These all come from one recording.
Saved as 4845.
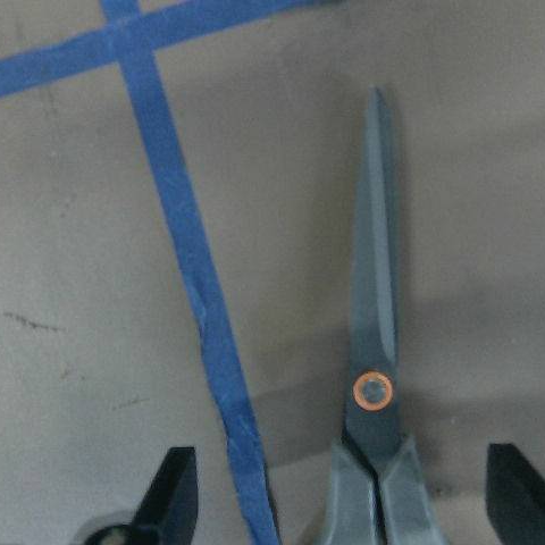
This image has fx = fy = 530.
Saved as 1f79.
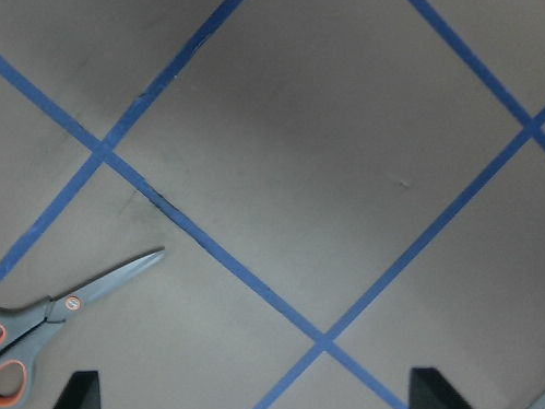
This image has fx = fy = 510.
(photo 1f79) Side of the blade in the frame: left.
